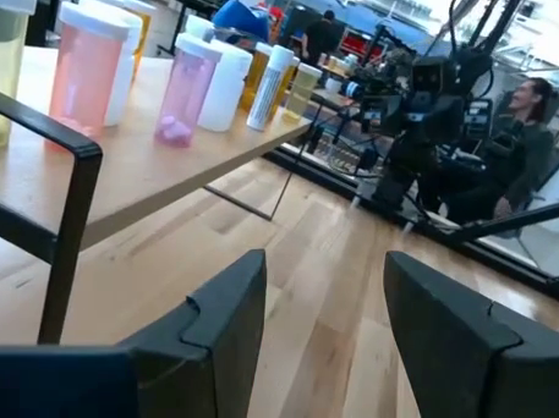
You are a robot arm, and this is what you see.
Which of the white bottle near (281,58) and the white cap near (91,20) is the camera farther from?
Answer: The white bottle, I'd say.
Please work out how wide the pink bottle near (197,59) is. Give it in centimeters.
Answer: About 2.2 centimeters across.
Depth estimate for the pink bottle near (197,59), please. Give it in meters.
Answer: That's 0.216 meters.
